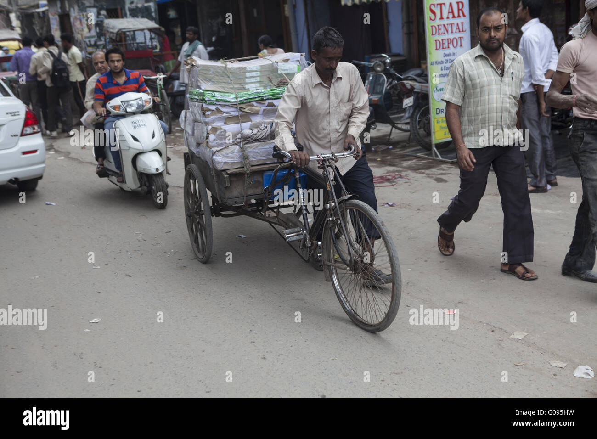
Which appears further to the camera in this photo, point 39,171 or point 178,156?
point 178,156

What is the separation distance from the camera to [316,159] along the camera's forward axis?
404 cm

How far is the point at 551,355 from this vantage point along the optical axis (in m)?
3.56

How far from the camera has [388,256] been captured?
3.70 metres

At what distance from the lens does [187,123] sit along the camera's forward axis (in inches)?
224

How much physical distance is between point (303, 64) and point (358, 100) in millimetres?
1119

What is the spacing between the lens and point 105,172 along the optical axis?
784 centimetres

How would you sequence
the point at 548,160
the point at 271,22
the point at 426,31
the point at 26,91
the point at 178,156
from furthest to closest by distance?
the point at 271,22 > the point at 26,91 > the point at 178,156 > the point at 426,31 > the point at 548,160

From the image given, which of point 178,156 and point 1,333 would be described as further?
point 178,156

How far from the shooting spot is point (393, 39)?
13.8 metres

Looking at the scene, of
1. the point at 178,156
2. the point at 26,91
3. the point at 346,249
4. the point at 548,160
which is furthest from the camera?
the point at 26,91

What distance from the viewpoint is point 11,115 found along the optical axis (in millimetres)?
7633

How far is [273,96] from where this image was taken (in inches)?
198

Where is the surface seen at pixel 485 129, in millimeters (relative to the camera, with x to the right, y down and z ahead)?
(1343, -649, 4594)

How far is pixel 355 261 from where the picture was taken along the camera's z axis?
13.0ft

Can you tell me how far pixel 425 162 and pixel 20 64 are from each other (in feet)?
30.9

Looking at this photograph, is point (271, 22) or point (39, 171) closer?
point (39, 171)

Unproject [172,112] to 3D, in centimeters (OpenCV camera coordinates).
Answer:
(-283, -240, 1438)

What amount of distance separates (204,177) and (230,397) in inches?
99.4

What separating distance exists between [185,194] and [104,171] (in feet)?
8.15

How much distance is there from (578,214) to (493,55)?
4.21ft

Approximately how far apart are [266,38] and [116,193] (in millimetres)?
4097

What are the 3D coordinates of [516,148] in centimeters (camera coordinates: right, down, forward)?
(158, -52, 464)
